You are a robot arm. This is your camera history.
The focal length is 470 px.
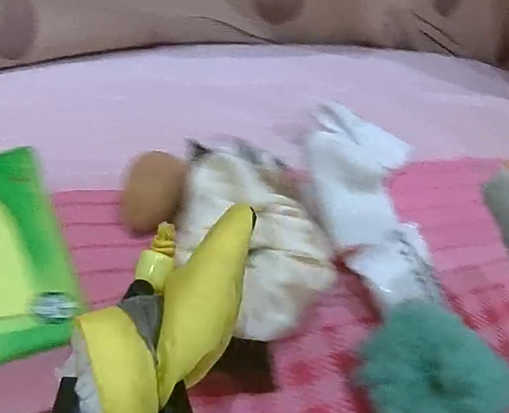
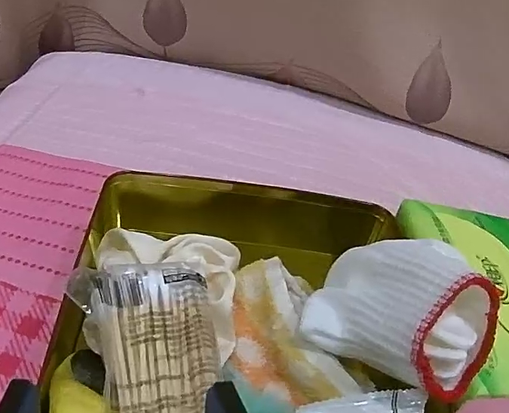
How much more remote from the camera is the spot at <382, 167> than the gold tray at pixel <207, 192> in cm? 14.7 centimeters
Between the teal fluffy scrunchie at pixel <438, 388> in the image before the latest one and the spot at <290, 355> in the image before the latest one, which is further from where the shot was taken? The spot at <290, 355> in the image before the latest one
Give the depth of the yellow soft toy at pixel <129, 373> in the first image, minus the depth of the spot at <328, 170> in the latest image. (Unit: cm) -29.8 centimeters
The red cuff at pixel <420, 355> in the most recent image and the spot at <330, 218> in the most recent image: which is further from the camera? The spot at <330, 218> in the most recent image
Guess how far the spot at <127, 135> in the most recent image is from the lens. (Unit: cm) 38.1 centimeters
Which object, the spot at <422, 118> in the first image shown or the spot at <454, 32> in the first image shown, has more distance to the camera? The spot at <454, 32> in the first image shown
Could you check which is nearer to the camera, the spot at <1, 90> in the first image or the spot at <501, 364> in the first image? The spot at <501, 364> in the first image
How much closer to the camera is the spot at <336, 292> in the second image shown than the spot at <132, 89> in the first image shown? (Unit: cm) 20.1 centimeters
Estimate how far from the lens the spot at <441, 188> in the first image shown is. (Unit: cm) 37.8 centimeters
